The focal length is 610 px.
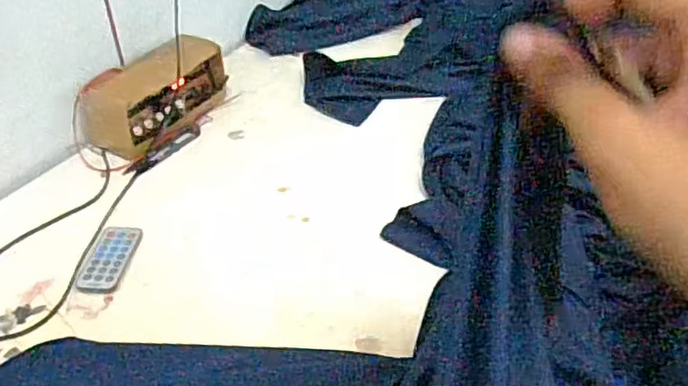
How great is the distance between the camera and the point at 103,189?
26.88 inches

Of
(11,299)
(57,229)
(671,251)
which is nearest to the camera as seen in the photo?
(671,251)

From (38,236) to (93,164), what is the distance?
124 mm

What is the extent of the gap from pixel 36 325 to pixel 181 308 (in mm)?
127

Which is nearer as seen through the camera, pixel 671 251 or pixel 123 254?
pixel 671 251

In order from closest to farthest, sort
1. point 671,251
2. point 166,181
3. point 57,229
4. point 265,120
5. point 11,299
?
point 671,251, point 11,299, point 57,229, point 166,181, point 265,120

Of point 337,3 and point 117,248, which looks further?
point 337,3

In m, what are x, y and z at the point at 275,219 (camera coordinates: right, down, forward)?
(-0.072, 0.028, 0.644)

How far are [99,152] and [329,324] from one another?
0.378 metres

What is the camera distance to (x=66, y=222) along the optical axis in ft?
2.079

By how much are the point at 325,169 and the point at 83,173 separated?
280 mm

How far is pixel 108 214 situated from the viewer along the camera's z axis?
25.36 inches

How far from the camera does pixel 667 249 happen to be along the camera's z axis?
0.190m

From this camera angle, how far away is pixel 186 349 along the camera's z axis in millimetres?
460

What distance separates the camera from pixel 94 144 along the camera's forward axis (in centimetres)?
72.6

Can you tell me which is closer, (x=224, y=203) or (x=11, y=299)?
(x=11, y=299)

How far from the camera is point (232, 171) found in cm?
71.2

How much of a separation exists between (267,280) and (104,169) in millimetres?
270

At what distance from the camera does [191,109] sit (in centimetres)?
77.8

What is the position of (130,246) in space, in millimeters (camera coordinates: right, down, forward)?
(-213, 53, 606)

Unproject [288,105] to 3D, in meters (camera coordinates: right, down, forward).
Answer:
(-0.074, -0.115, 0.812)

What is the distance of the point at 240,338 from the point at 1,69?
15.41 inches

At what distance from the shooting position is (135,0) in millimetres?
751
